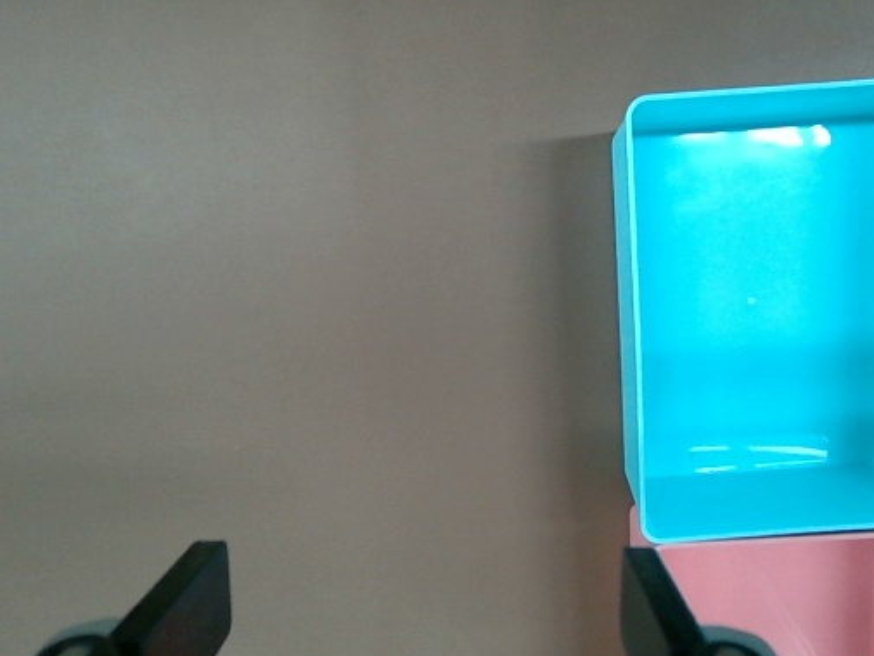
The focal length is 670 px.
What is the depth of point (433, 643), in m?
0.61
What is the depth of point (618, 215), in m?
0.54
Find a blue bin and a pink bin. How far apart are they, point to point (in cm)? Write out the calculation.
Blue bin: pixel (800, 220), depth ≈ 56.2 cm
Pink bin: pixel (835, 601), depth ≈ 60.1 cm
Offset in the image plane ≈ 34.3 cm
Depth offset = 60.1 - 56.2 = 3.9 cm
Straight-line distance = sqrt(offset in the image plane^2 + depth offset^2) = sqrt(34.3^2 + 3.9^2) = 34.5 cm
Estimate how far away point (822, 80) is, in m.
0.55
